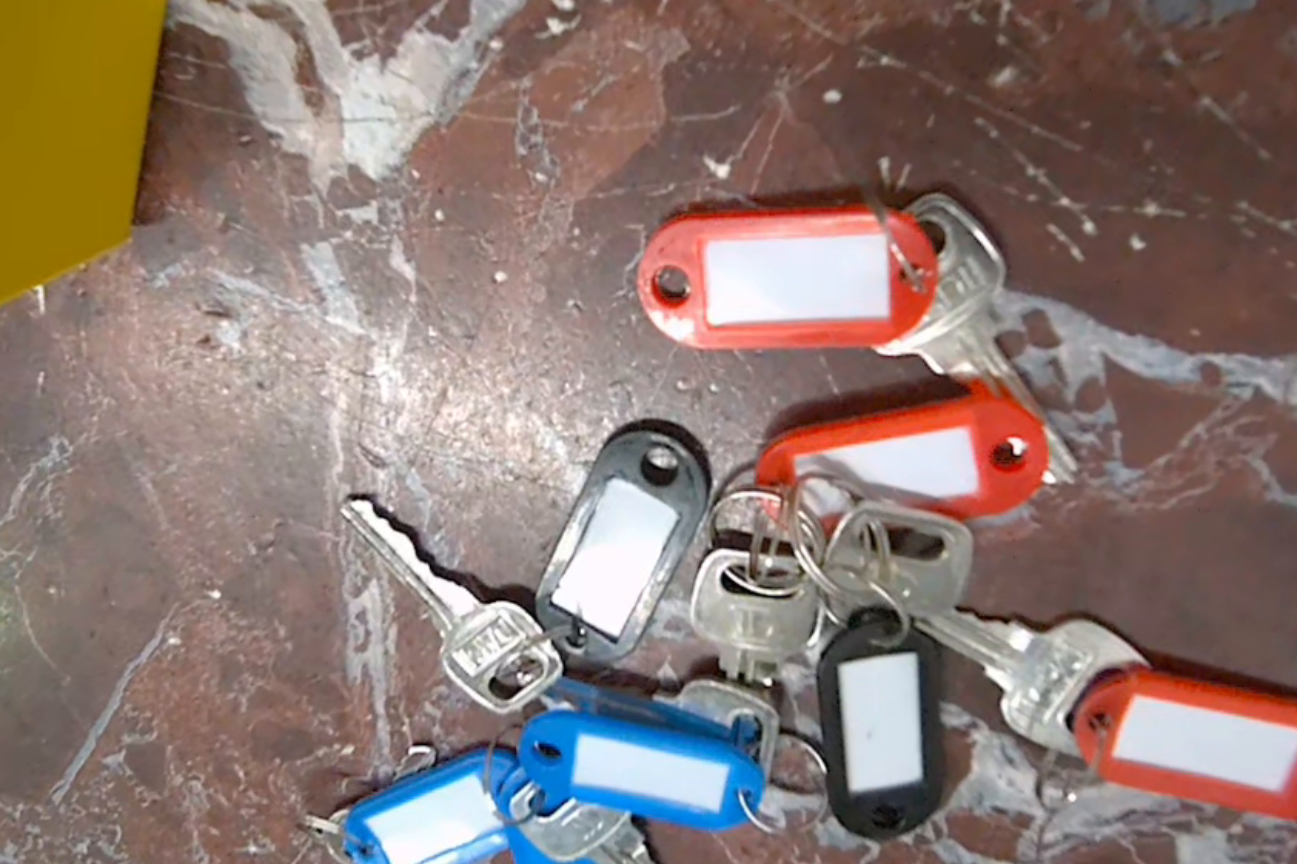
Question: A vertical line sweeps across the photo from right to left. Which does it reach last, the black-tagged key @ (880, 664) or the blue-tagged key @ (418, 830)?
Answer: The blue-tagged key.

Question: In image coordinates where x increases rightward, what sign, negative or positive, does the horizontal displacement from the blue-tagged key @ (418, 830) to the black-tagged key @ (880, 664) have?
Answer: Positive.

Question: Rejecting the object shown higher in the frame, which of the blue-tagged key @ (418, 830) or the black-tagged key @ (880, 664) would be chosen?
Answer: The blue-tagged key.

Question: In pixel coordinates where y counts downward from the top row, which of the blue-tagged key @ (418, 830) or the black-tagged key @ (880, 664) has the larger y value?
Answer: The blue-tagged key.

